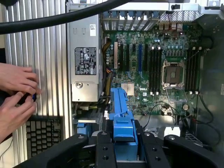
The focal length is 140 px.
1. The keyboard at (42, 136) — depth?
About 48.7 cm.
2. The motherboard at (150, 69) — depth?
About 46.8 cm.
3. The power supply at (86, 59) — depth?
About 32.1 cm.
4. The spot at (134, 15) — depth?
About 33.6 cm.
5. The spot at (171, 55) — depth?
About 46.1 cm.
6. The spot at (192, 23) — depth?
About 43.9 cm.
